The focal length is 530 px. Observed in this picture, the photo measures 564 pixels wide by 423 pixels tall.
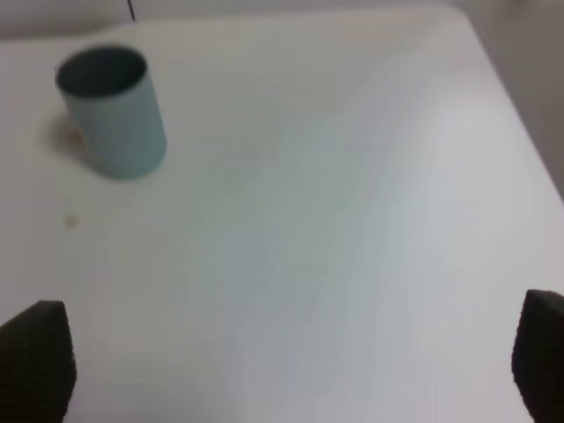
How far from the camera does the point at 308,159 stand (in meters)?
0.478

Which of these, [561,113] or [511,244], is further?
[561,113]

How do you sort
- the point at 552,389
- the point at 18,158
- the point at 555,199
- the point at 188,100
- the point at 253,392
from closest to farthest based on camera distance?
the point at 552,389 < the point at 253,392 < the point at 555,199 < the point at 18,158 < the point at 188,100

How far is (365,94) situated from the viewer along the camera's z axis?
1.755 feet

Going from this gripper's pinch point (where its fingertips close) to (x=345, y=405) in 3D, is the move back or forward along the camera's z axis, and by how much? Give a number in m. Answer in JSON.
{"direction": "forward", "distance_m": 0.216}

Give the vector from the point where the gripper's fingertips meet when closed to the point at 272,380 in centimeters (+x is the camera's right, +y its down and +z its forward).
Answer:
(-0.9, 7.7, 22.8)

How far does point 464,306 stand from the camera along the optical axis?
0.379m

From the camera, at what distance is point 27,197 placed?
1.492 ft

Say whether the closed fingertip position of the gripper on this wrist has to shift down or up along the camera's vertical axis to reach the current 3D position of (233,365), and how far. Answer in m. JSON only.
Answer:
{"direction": "down", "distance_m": 0.069}

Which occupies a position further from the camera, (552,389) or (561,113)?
(561,113)

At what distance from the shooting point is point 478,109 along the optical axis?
0.517 meters

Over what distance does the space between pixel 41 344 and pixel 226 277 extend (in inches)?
11.67

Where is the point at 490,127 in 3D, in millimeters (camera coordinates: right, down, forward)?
(196, -82, 499)

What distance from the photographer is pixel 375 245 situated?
1.361ft

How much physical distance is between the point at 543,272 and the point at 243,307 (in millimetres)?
222

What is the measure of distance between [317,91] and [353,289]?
236 mm

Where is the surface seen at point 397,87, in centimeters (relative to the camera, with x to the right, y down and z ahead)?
(11.9, -12.9, 54.1)

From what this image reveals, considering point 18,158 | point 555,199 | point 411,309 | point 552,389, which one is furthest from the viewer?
point 18,158

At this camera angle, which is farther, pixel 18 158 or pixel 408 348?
pixel 18 158

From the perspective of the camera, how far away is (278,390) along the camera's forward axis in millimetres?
343

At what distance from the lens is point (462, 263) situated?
0.402m

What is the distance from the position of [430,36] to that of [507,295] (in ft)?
1.096

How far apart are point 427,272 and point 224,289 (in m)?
0.152

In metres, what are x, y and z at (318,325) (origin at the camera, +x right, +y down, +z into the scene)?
(0.027, 0.077, 0.372)

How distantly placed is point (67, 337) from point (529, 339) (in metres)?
0.100

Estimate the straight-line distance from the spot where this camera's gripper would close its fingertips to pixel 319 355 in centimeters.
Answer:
24.7

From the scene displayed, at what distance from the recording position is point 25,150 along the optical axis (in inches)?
19.40
